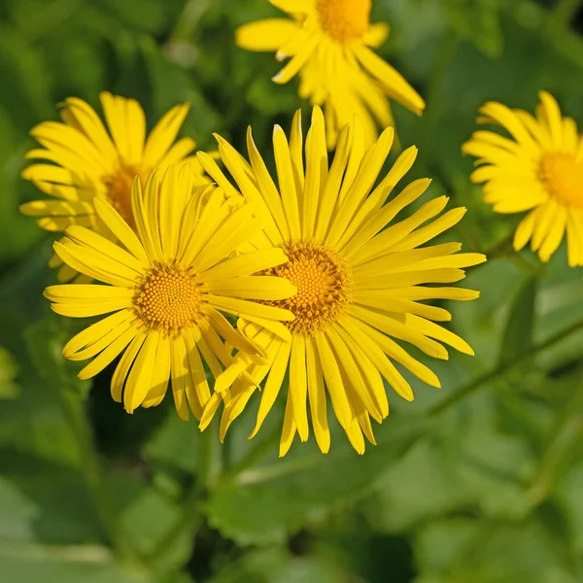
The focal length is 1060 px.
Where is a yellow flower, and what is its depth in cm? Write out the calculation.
Pixel: (344, 279)
Opposite edges: (344, 127), (359, 451)
Size in the image = √((359 − 344)² + (451 − 127)²) = 324 px
Actual size ≈ 5.3 cm
Distance from the camera = focal length × actual size ÷ size in the image = 1060 × 5.3 ÷ 324 = 17.3 cm
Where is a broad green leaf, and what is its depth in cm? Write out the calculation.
Pixel: (306, 486)
Opposite edges: (213, 525), (428, 426)
Size in the image = √((428 − 213)² + (525 − 426)²) = 237 px
Actual size ≈ 5.0 cm
Distance from the camera = focal length × actual size ÷ size in the image = 1060 × 5.0 ÷ 237 = 22.4 cm
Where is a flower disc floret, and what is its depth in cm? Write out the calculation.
Pixel: (314, 286)
Opposite edges: (310, 241), (317, 331)
Size in the image = √((317 − 310)² + (331 − 241)²) = 90 px
Actual size ≈ 1.5 cm
Distance from the camera = focal length × actual size ÷ size in the image = 1060 × 1.5 ÷ 90 = 17.7 cm
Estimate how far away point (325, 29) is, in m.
0.201
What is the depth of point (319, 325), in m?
0.175
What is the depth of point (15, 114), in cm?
28.0
